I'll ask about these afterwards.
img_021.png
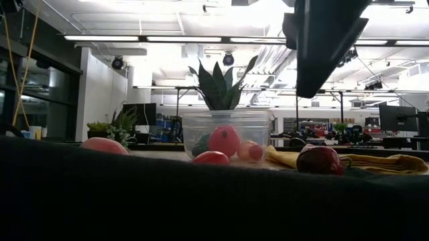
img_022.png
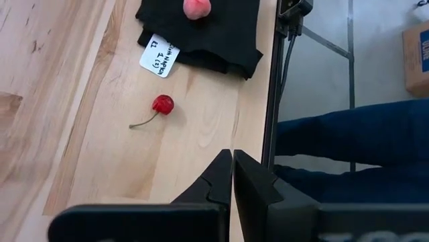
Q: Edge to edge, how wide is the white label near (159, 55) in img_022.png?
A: 3.7 cm.
